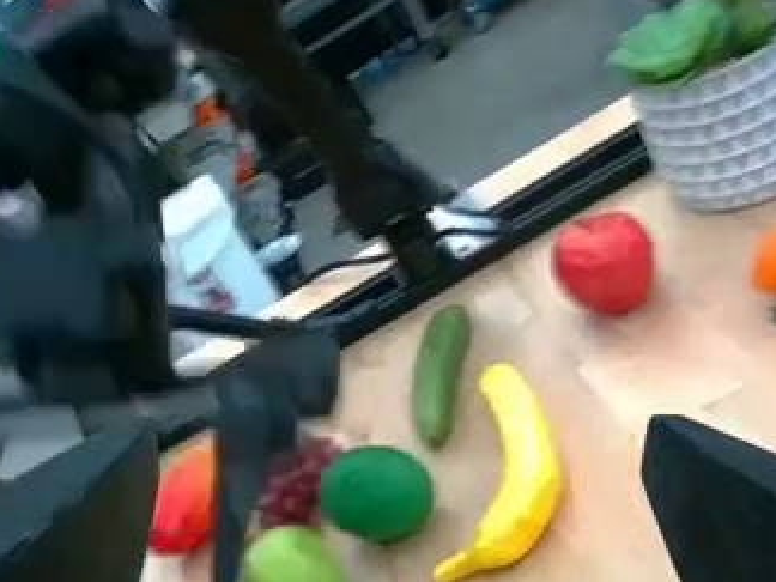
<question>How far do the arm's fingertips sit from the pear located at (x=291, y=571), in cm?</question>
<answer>It measures 42.9 cm.</answer>
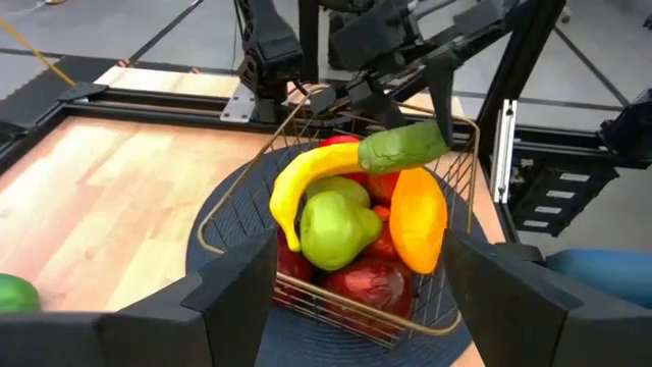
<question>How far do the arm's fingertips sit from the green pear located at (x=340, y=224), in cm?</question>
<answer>It measures 19.3 cm.</answer>
